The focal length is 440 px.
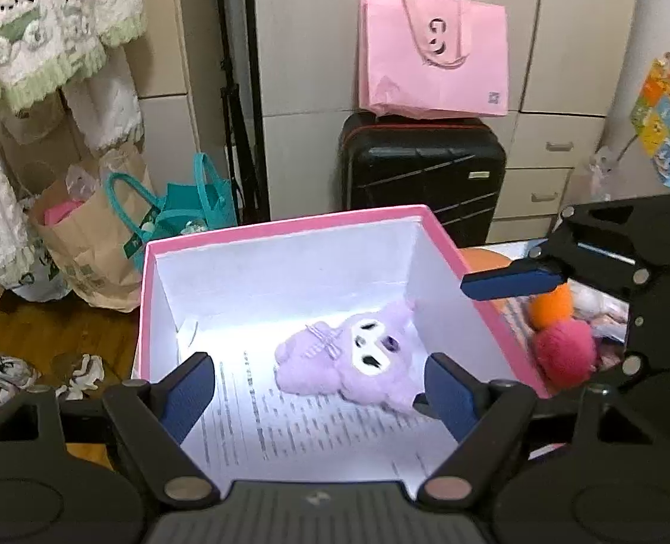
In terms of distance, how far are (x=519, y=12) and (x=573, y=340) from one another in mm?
906

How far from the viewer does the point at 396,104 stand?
2.809 feet

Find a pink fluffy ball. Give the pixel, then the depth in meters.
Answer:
(563, 351), 0.323 meters

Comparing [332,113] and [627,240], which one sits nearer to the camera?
[627,240]

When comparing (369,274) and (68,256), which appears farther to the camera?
(68,256)

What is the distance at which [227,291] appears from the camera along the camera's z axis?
332 millimetres

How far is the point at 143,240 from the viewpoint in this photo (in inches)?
36.52

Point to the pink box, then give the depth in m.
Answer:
(287, 232), 0.308 m

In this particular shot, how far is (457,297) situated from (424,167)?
64.8cm

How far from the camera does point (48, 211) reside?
2.927ft

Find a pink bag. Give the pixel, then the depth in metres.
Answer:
(435, 51), 0.820 metres

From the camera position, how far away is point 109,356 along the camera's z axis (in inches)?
41.71

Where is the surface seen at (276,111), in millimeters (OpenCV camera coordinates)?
(-135, -375, 985)

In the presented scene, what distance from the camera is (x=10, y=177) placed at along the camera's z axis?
1026 mm

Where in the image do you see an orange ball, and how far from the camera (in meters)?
(551, 306), 0.355 meters

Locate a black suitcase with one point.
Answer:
[423,170]

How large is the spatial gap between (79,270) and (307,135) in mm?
632

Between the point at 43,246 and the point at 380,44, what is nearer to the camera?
the point at 380,44

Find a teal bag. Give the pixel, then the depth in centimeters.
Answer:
(186,211), 93.9 centimeters

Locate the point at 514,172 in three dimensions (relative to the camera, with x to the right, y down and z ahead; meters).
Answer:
(0.536, -0.292, 1.224)

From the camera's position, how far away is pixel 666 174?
788mm

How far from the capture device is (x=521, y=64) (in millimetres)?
973

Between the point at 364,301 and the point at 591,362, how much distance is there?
0.662 feet
